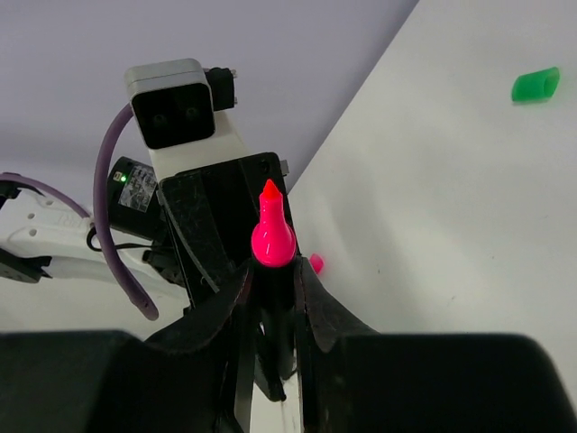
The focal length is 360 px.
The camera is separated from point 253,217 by 20.7 centimeters.
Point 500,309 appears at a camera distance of 27.2 centimeters.
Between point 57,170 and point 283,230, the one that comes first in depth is point 283,230.
